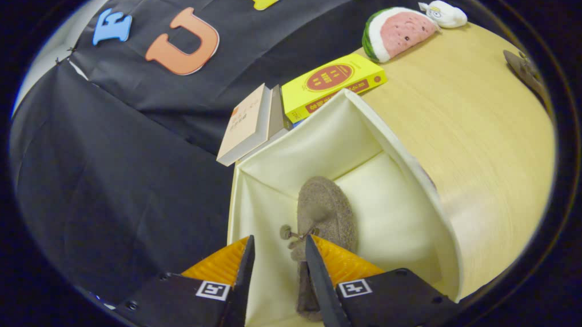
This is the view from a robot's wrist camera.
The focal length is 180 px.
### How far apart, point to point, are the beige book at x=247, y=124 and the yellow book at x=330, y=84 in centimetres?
24.3 centimeters

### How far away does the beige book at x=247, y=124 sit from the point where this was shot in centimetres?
46.6 centimeters

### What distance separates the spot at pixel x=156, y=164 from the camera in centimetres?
72.2 centimeters

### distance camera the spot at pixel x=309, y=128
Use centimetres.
22.2 centimeters

